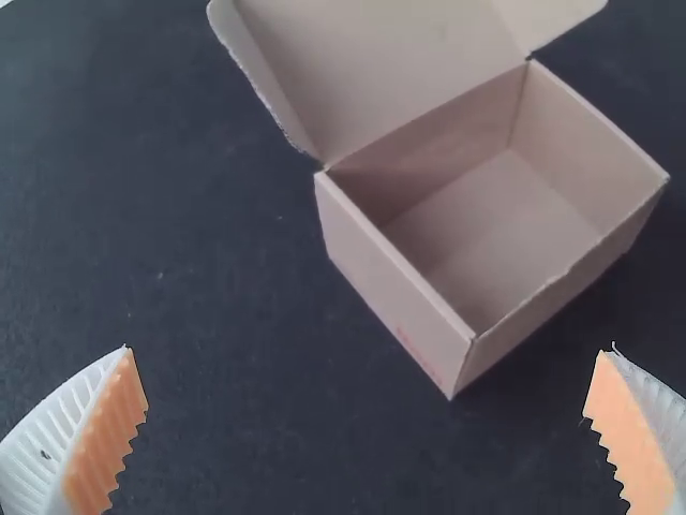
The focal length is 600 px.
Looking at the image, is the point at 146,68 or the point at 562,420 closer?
the point at 562,420

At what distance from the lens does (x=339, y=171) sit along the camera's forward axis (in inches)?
12.90

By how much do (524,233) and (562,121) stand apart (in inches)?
3.28

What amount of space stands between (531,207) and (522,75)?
0.318ft

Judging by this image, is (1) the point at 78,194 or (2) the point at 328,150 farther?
(1) the point at 78,194

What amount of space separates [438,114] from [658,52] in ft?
1.120

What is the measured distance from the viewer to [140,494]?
312mm

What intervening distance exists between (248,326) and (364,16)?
0.672 ft

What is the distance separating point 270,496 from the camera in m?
0.315

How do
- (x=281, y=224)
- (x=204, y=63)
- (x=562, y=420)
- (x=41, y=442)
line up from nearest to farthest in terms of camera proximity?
1. (x=41, y=442)
2. (x=562, y=420)
3. (x=281, y=224)
4. (x=204, y=63)

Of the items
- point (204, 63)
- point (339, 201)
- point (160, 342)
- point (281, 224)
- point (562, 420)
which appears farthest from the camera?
point (204, 63)

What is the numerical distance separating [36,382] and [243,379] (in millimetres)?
157

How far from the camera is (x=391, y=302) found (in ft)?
1.086

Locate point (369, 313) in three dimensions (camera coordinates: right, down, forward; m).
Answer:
(0.000, 0.029, 0.373)

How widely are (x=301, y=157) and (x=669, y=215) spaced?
0.959ft

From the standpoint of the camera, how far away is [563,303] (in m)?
0.355

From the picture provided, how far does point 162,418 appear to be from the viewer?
33.7 centimetres

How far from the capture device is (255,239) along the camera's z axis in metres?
0.401

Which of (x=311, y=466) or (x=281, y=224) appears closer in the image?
(x=311, y=466)

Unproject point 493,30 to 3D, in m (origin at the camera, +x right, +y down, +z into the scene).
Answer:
(0.081, -0.154, 0.350)

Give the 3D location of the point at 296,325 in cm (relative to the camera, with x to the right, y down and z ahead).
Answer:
(-4.6, 3.6, 36.9)

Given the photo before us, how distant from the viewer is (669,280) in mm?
382

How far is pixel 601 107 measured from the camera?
0.468 meters
